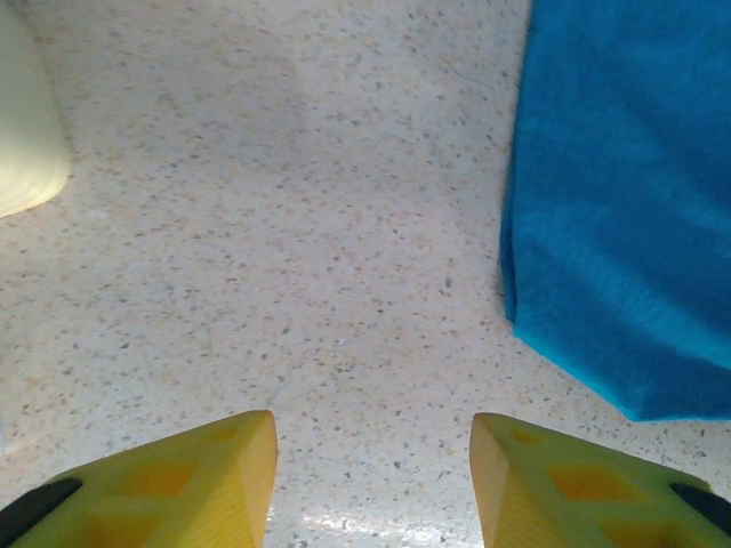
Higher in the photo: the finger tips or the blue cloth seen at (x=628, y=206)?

the blue cloth seen at (x=628, y=206)

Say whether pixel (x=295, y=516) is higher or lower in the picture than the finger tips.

lower

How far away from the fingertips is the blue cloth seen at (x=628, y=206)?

about 22.5 cm

